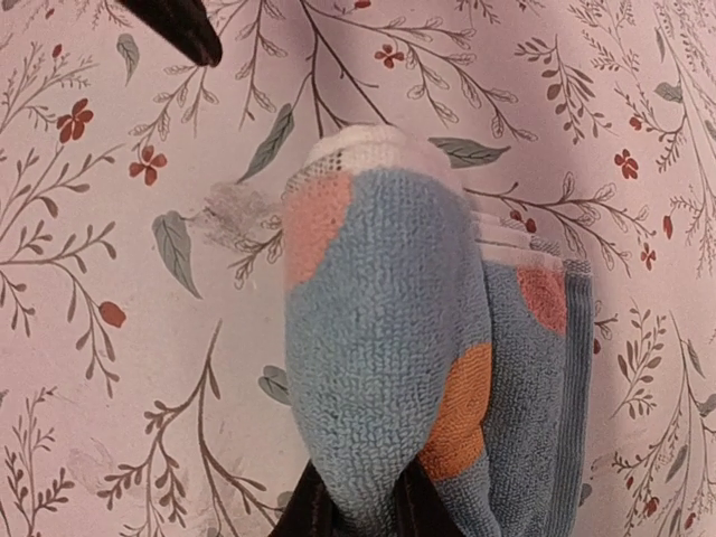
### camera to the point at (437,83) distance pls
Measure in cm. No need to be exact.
14 centimetres.

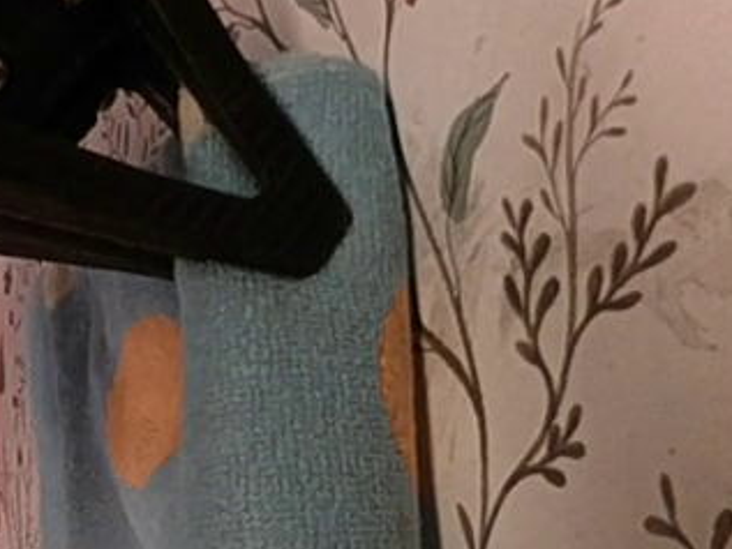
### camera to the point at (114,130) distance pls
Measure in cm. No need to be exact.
27 centimetres.

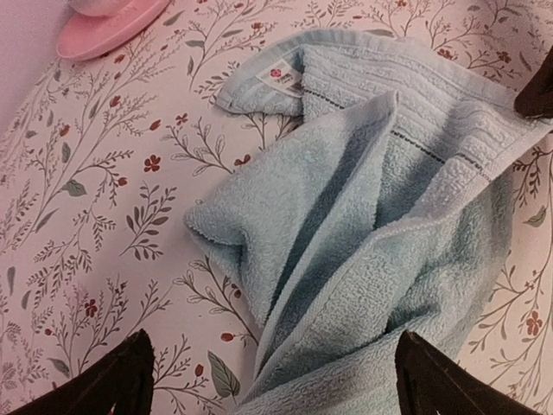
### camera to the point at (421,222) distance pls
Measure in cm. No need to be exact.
12 centimetres.

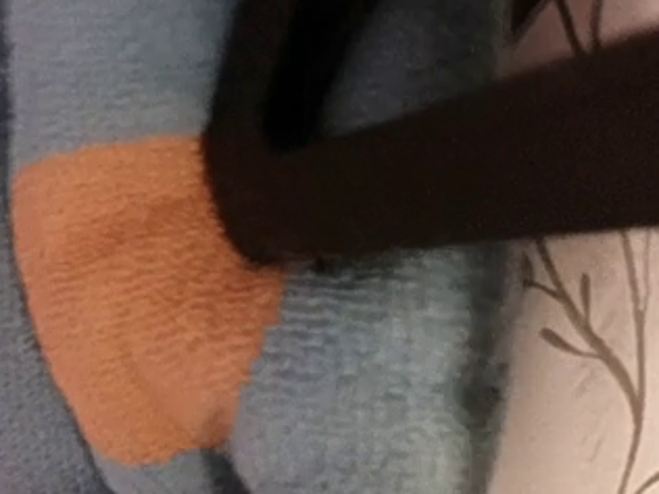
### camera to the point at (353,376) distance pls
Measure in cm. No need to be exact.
7 centimetres.

